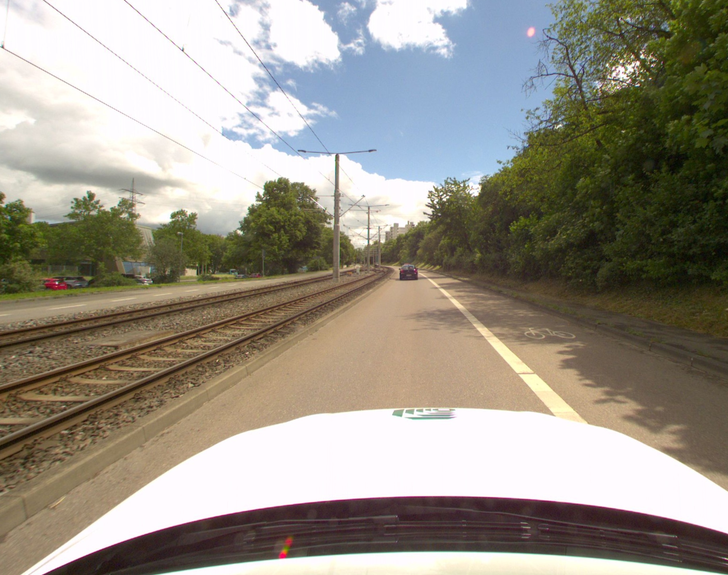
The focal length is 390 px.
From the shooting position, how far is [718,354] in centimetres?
500

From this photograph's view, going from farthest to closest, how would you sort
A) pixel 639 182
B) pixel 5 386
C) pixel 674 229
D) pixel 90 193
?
1. pixel 90 193
2. pixel 639 182
3. pixel 674 229
4. pixel 5 386

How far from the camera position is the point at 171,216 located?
67.3 metres

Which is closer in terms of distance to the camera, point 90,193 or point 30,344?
point 30,344

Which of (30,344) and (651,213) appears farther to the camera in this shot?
(651,213)

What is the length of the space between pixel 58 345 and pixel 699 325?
481 inches

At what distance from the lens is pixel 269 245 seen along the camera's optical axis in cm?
5031

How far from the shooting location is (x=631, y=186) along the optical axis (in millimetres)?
10244

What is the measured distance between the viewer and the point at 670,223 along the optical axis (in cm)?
841

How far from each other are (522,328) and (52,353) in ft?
29.1

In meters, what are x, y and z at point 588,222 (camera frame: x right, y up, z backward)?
(7.45, 2.10, -11.82)

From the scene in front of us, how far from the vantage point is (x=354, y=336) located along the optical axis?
8.45m

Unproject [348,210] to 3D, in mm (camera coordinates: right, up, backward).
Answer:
(-1138, 6351, -32441)

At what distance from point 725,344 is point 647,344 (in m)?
1.10

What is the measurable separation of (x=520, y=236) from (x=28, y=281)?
1284 inches

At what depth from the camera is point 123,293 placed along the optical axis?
86.2 feet

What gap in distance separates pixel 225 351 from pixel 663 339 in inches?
307

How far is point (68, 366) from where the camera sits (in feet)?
22.4

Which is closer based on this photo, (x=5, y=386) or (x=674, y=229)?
(x=5, y=386)

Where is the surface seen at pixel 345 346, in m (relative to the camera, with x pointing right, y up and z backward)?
(-0.30, -1.07, -7.47)

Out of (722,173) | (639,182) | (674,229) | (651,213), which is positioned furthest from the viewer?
(639,182)

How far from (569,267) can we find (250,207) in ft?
154

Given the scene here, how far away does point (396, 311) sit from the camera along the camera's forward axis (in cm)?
1257
